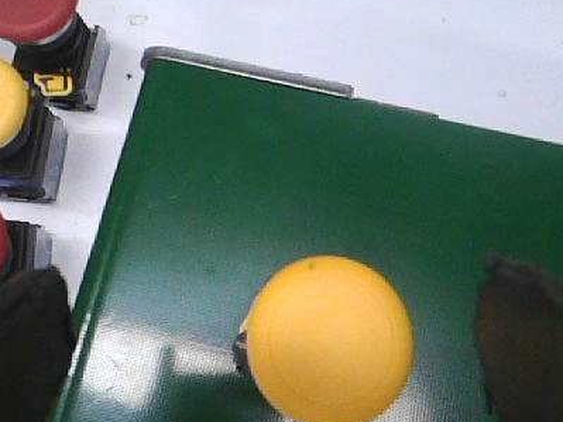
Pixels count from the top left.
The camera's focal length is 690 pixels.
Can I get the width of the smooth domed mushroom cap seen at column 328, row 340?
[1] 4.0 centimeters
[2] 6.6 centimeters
[1]

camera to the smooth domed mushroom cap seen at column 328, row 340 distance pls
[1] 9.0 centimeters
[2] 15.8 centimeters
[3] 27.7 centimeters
[2]

